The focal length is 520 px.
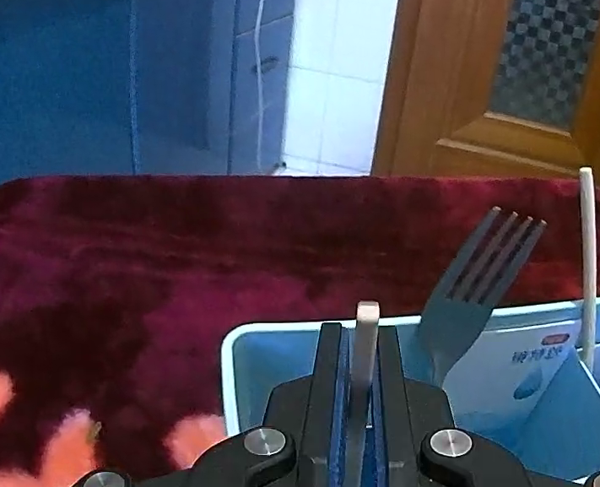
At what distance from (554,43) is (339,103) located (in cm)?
65.5

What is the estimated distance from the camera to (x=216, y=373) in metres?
0.269

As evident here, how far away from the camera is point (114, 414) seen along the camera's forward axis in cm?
23.9

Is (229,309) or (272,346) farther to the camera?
(229,309)

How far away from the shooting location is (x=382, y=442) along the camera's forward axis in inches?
3.23

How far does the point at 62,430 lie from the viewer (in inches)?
8.91

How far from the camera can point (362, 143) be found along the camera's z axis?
156.9 cm

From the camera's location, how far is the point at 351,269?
0.348m

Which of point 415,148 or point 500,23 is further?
point 415,148

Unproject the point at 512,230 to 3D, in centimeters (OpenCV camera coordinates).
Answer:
(5.9, -0.3, 13.8)

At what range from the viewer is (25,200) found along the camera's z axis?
37.4 cm

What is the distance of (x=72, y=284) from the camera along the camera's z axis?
0.310 meters

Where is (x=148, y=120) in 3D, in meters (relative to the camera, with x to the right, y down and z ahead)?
(-0.271, -0.212, 0.878)

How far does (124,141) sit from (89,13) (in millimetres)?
243

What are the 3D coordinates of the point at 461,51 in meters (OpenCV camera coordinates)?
(0.428, -0.515, 1.288)

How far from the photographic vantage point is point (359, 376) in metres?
0.105

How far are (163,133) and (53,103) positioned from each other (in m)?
0.321

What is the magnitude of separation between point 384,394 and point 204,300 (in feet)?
0.760

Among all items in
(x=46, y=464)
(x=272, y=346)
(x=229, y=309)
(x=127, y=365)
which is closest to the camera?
(x=272, y=346)

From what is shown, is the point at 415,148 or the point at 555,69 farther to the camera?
the point at 415,148

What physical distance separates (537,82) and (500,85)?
109mm

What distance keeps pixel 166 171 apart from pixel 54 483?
839 mm

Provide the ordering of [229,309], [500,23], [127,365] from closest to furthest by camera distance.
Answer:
1. [127,365]
2. [229,309]
3. [500,23]
